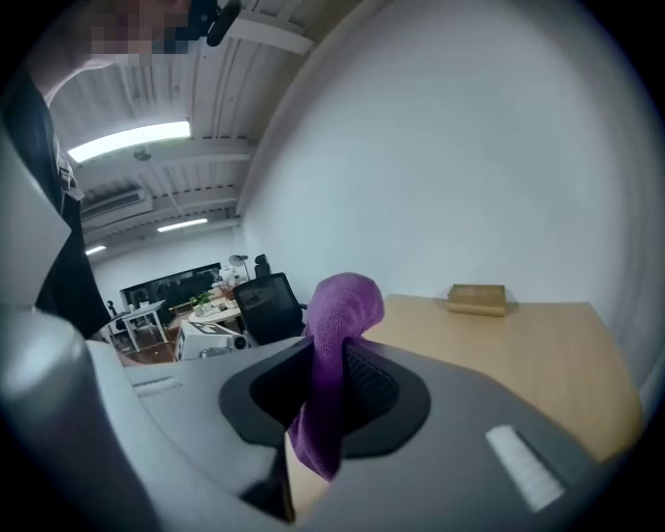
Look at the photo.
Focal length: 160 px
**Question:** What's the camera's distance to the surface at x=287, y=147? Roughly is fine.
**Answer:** 53 inches.

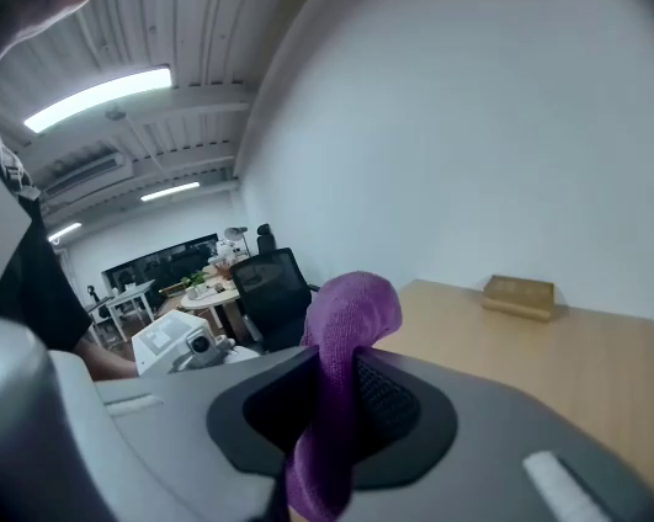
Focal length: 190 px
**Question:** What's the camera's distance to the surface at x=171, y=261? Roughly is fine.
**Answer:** 149 inches.

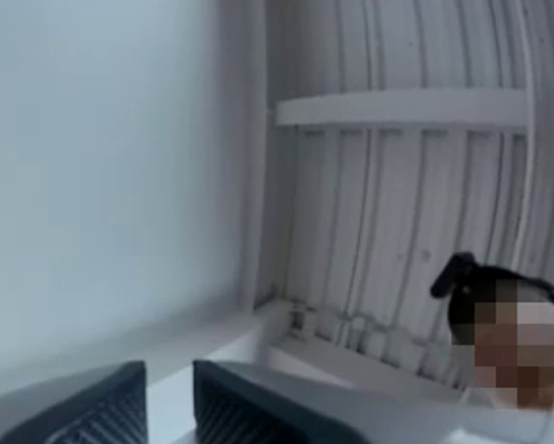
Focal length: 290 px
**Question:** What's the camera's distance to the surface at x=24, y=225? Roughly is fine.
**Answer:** 29 inches.

